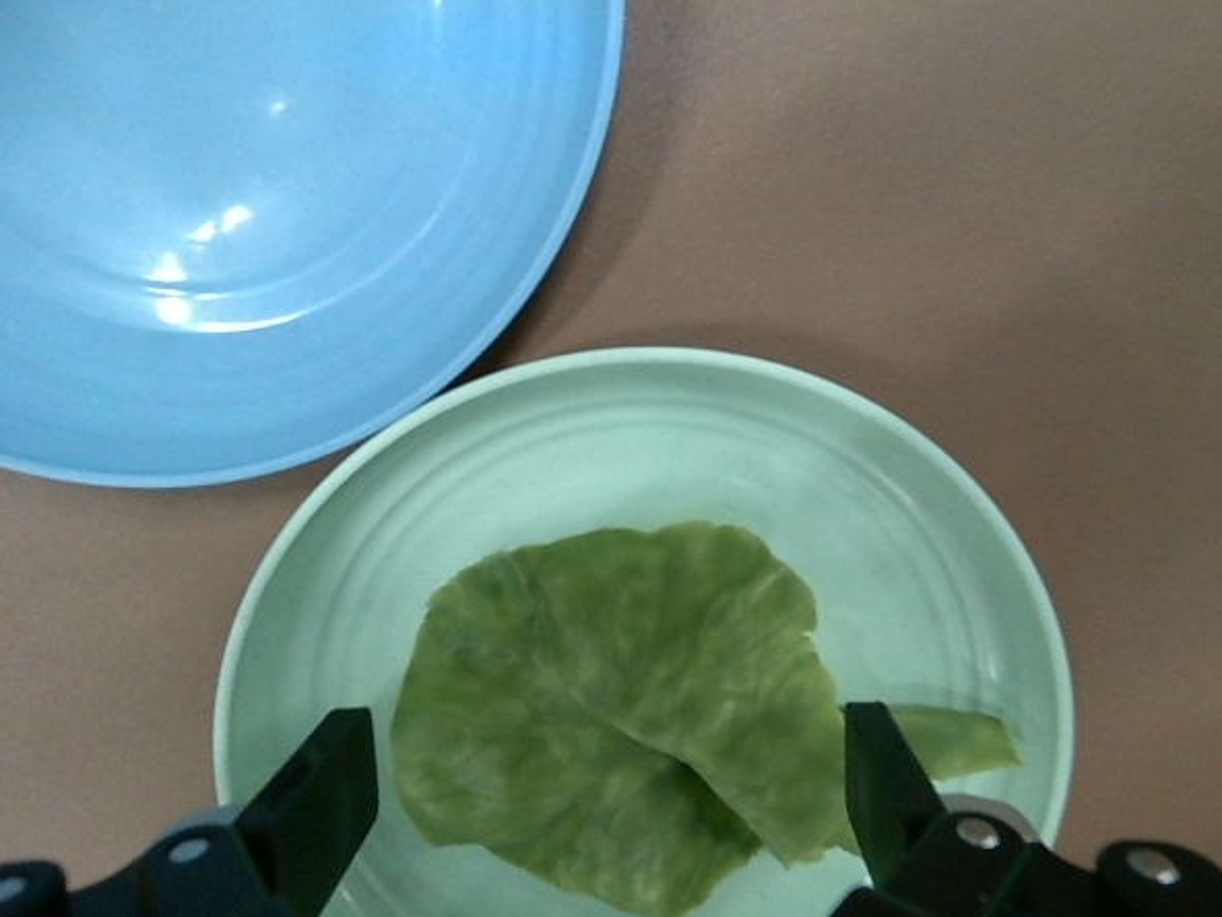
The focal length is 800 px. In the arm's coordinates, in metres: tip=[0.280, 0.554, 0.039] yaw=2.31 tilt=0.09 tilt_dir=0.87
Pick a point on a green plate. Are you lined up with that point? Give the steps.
Green plate: pixel (620, 422)
Spot straight below the gripper: (616, 668)
Gap right in the image: about 0.002 m
Gap up in the image: about 0.055 m
Image right, in the arm's axes = (cos(yaw), sin(yaw)) = (cos(2.31), sin(2.31)) = (-0.674, 0.739)
Image up, in the arm's axes = (-sin(yaw), cos(yaw)) = (-0.739, -0.674)
Move = gap right * image right + gap up * image up = 0.002 * (-0.674, 0.739) + 0.055 * (-0.739, -0.674) = (-0.042, -0.036) m
New position = tip + move = (0.280, 0.554) + (-0.042, -0.036) = (0.238, 0.518) m
Distance to move = sqrt((-0.042)^2 + (-0.036)^2) = 0.055 m
Lined up (within 0.02 m)? 0.055 >= 0.02, so no
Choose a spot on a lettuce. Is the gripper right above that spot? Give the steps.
Lettuce: pixel (620, 721)
Spot straight below the gripper: (616, 668)
Gap right in the image: about 0.001 m
Gap up in the image: about -0.013 m
Image right, in the arm's axes = (cos(yaw), sin(yaw)) = (cos(2.31), sin(2.31)) = (-0.674, 0.739)
Image up, in the arm's axes = (-sin(yaw), cos(yaw)) = (-0.739, -0.674)
Move = gap right * image right + gap up * image up = 0.001 * (-0.674, 0.739) + (-0.013) * (-0.739, -0.674) = (0.009, 0.010) m
New position = tip + move = (0.280, 0.554) + (0.009, 0.010) = (0.289, 0.564) m
Distance to move = sqrt(0.009^2 + 0.010^2) = 0.013 m
Lined up (within 0.02 m)? 0.013 < 0.02, so yes
